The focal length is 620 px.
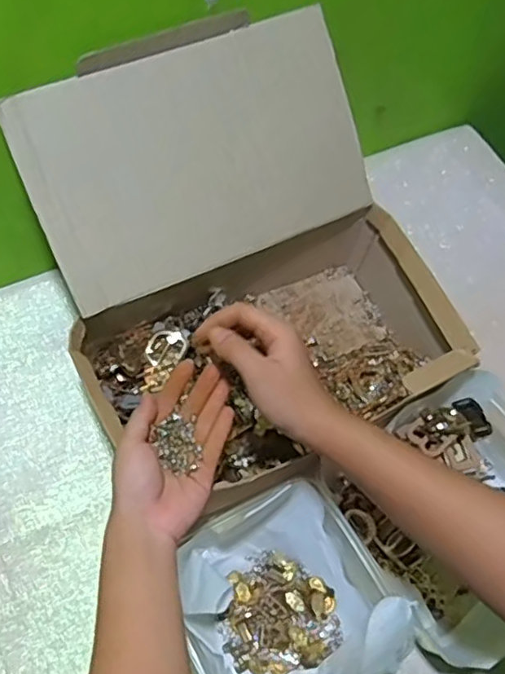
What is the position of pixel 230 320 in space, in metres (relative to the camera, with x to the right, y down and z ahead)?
(-0.016, -0.011, 0.452)

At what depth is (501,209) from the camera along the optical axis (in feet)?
2.587

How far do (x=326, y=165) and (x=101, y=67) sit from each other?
230 mm

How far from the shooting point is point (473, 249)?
769 millimetres

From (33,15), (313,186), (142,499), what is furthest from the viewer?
(313,186)

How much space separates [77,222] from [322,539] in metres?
0.355

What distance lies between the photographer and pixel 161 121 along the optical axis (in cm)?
57.8

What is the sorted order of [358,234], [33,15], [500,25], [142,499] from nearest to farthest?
[142,499], [33,15], [358,234], [500,25]

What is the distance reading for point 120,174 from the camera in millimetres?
567

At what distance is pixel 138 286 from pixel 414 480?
1.002 feet

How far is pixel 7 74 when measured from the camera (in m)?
0.503

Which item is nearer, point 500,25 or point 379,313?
point 379,313

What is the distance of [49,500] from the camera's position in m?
0.569

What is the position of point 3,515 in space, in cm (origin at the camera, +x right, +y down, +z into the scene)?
(-23.3, 16.7, 55.8)

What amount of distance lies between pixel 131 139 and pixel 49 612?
16.78 inches

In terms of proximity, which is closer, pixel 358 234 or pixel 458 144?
pixel 358 234

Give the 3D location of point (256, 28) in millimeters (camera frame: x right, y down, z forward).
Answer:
(3, -279, 585)

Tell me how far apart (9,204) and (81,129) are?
0.343 ft

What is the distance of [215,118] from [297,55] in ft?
0.320

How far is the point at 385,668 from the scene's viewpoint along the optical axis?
1.443ft

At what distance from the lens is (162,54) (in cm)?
56.7

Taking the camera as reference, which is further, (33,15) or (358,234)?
(358,234)

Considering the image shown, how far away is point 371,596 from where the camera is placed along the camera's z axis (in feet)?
1.710
